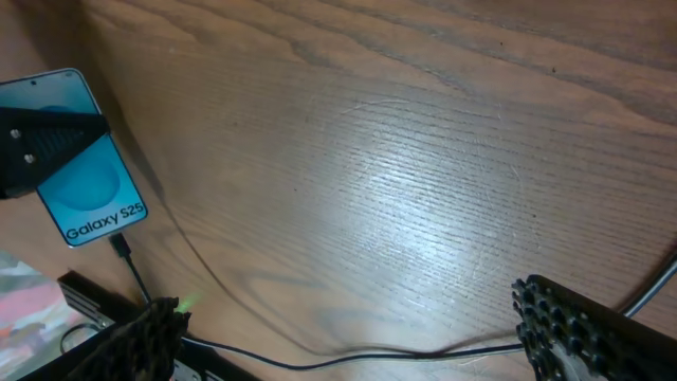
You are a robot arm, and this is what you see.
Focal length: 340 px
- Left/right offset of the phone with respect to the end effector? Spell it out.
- Two hundred twenty-three millimetres left.
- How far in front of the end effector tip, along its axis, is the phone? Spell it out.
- Two hundred three millimetres.
